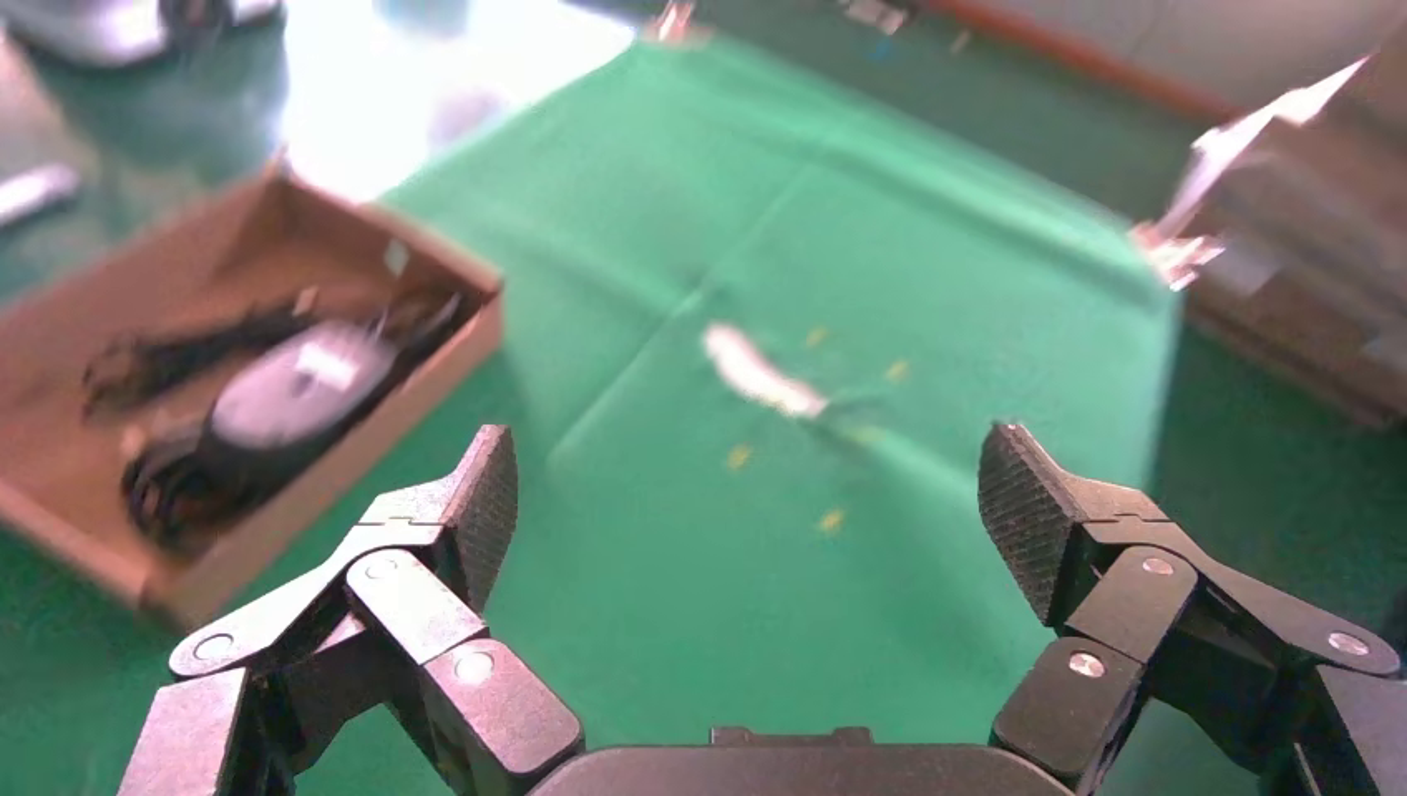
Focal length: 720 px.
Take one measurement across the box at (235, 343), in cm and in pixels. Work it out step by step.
Physical span ≈ 25.4 cm
Edges: (28, 539), (377, 211)
Apparent span = √((377 - 28)² + (539 - 211)²) = 479 px
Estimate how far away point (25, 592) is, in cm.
33.8
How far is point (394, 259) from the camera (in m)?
0.477
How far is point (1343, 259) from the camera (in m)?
1.608
